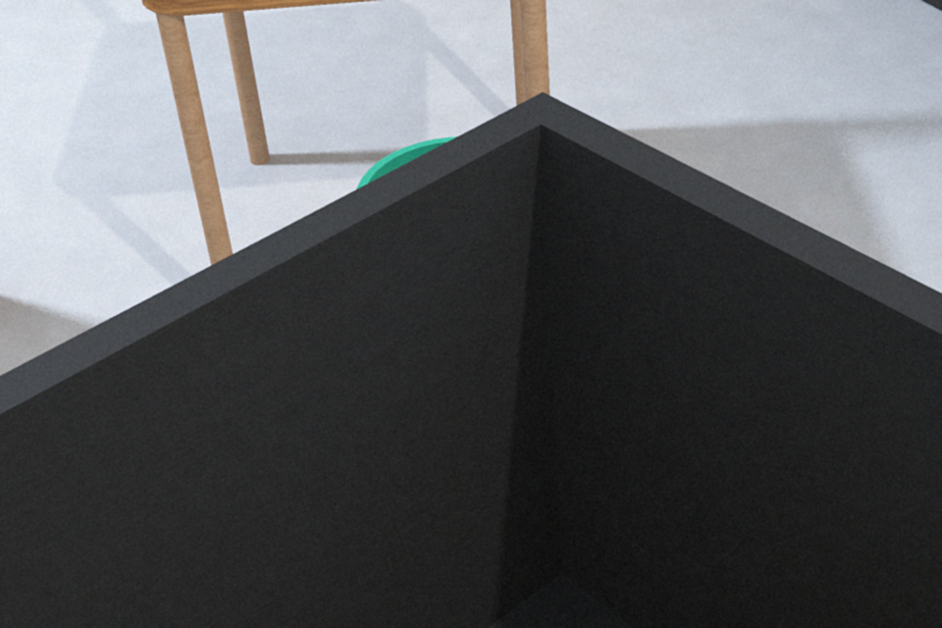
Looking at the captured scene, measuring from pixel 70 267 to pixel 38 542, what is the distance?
171.4 cm

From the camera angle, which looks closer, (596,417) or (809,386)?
(809,386)

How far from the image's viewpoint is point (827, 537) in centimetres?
37.0

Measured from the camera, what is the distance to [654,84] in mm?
2246

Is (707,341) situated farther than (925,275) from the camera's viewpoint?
No

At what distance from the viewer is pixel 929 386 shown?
319mm

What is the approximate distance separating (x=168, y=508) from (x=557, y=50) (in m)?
2.051

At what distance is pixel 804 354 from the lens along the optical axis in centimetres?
34.6

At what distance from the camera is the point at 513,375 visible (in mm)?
422

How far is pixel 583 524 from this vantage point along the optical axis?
0.462m

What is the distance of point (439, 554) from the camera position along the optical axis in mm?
437

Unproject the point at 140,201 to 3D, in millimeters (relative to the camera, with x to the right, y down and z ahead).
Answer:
(-454, -154, 2098)

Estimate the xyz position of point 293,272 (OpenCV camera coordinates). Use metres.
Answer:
(-0.040, -0.010, 0.348)

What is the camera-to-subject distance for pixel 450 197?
373mm

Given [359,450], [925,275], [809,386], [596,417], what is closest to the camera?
[809,386]

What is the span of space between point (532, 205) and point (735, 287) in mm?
65

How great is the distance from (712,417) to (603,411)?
0.045 metres

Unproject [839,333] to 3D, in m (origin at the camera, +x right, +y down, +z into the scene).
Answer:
(0.080, 0.004, 0.333)

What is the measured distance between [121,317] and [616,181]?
0.400 ft

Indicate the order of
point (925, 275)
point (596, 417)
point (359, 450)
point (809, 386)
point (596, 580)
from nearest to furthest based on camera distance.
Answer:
1. point (809, 386)
2. point (359, 450)
3. point (596, 417)
4. point (596, 580)
5. point (925, 275)

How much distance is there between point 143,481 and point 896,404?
0.168 m

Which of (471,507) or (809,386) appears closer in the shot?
(809,386)

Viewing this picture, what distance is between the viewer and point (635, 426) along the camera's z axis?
414mm
